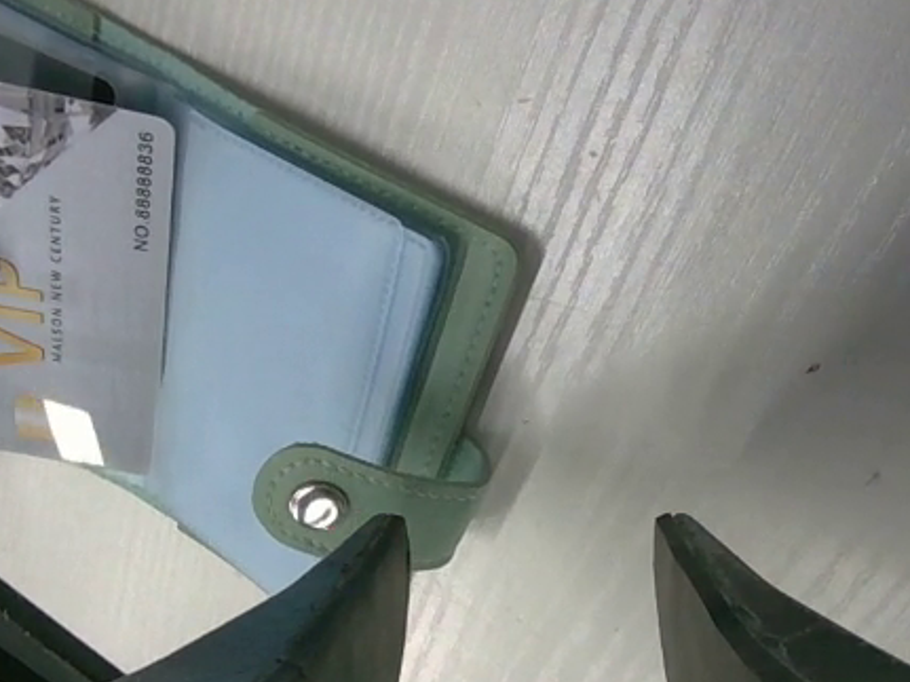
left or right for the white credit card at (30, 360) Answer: Left
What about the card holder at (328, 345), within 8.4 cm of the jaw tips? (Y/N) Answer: Y
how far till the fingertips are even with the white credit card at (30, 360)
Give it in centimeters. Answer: About 5.3 cm
